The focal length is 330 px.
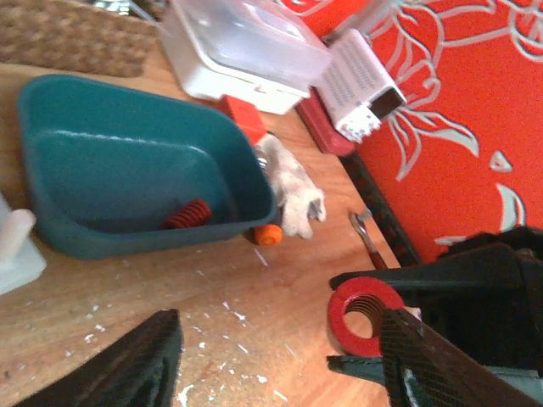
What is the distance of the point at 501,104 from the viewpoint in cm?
63.8

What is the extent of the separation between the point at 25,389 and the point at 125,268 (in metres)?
0.111

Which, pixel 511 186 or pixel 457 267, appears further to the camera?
pixel 511 186

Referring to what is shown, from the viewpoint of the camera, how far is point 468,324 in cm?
16.3

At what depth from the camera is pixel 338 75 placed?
2.394 ft

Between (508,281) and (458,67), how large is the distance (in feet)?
2.255

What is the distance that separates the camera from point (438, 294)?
0.170 metres

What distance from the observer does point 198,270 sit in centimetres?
35.3

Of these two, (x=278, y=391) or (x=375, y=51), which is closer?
(x=278, y=391)

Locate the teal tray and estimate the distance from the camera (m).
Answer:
(51, 111), 0.297 m

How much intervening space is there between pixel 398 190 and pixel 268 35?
0.476 meters

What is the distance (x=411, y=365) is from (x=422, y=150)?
74.9 cm

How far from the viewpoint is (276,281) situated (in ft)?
1.389

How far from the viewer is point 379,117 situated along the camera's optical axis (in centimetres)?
72.1

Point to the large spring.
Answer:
[363, 315]

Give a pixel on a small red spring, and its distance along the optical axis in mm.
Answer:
(187,214), 343 mm

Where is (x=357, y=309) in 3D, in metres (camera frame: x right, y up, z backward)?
(0.035, -0.045, -0.146)

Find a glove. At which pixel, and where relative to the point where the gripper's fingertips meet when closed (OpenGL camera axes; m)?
(293, 191), offset (0.023, 0.058, -0.400)

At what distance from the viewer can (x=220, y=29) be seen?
0.439m

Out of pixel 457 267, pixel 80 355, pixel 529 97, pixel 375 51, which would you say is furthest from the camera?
pixel 375 51

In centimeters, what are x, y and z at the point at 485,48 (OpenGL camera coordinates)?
(41.4, 31.5, -64.8)
